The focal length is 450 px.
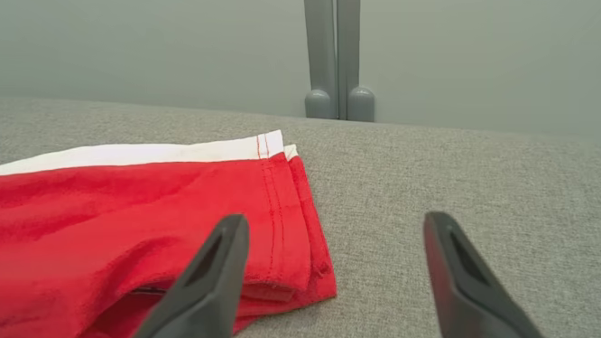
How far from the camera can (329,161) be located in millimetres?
290

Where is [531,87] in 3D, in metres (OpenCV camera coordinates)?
(0.296, -0.104, 0.557)

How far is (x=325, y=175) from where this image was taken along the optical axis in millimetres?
276

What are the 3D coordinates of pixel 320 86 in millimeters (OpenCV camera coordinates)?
(29, -113, 615)

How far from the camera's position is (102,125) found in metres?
0.343

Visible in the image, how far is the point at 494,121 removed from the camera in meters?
0.595

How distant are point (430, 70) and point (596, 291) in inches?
16.50

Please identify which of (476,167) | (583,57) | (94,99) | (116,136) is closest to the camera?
(476,167)

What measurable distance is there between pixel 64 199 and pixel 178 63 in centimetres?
43.1

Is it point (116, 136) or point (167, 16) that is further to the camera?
point (167, 16)

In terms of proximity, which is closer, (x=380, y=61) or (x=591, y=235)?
(x=591, y=235)

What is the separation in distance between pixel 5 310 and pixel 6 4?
0.626 meters

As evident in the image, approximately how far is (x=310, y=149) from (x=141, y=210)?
0.118m

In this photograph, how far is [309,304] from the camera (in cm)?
19.7

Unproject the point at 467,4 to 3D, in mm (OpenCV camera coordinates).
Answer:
(196, -192, 517)

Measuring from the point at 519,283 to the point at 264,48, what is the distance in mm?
475

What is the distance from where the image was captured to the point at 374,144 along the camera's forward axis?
12.27 inches

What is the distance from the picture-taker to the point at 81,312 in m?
0.161

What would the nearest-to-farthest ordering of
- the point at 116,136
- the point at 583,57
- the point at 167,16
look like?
the point at 116,136 < the point at 583,57 < the point at 167,16

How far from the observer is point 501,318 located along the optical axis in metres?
0.074

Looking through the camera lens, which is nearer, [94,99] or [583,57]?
[583,57]

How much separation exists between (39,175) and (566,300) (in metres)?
0.273

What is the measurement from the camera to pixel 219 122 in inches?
13.69
